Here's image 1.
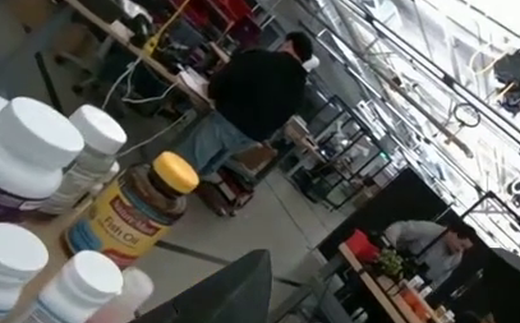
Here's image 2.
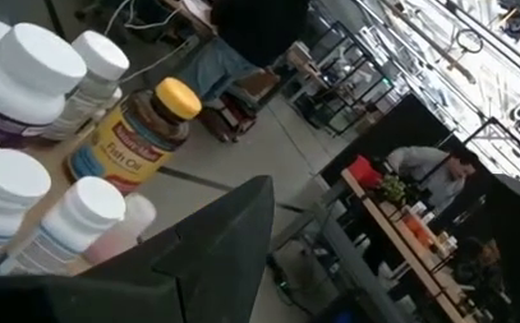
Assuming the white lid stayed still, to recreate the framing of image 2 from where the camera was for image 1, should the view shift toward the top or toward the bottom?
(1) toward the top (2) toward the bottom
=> (2)
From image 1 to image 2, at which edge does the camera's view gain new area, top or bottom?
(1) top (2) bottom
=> (2)
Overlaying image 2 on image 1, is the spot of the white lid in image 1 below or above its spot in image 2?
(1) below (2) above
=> (1)
